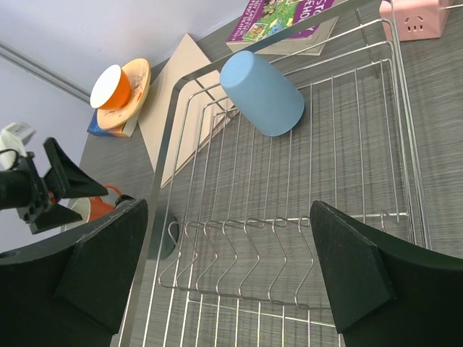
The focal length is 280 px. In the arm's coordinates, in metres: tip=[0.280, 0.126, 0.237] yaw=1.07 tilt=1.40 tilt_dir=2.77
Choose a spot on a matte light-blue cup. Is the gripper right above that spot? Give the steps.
Matte light-blue cup: at (268, 99)
Where the gripper would land: (353, 265)
Offset right in the picture ≈ -0.036 m
Offset up in the picture ≈ 0.182 m
Picture right, in the arm's axes = (cos(yaw), sin(yaw)) = (cos(1.07), sin(1.07)) = (0.480, 0.877)
Picture up, in the arm's axes = (-sin(yaw), cos(yaw)) = (-0.877, 0.480)
Move = offset right * picture right + offset up * picture up = -0.036 * (0.480, 0.877) + 0.182 * (-0.877, 0.480) = (-0.177, 0.056) m
Goal = tip + move = (0.280, 0.126) + (-0.177, 0.056) = (0.103, 0.182) m
Distance to move = sqrt((-0.177)^2 + 0.056^2) = 0.186 m
Lined up (within 0.02 m)? 0.186 >= 0.02, so no
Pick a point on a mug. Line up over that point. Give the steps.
Mug: at (90, 207)
Where the gripper would land: (353, 265)
Offset right in the picture ≈ -0.387 m
Offset up in the picture ≈ 0.118 m
Picture right, in the arm's axes = (cos(yaw), sin(yaw)) = (cos(1.07), sin(1.07)) = (0.480, 0.877)
Picture up, in the arm's axes = (-sin(yaw), cos(yaw)) = (-0.877, 0.480)
Move = offset right * picture right + offset up * picture up = -0.387 * (0.480, 0.877) + 0.118 * (-0.877, 0.480) = (-0.289, -0.283) m
Goal = tip + move = (0.280, 0.126) + (-0.289, -0.283) = (-0.009, -0.157) m
Distance to move = sqrt((-0.289)^2 + (-0.283)^2) = 0.404 m
Lined up already (within 0.02 m)? 0.404 >= 0.02, so no
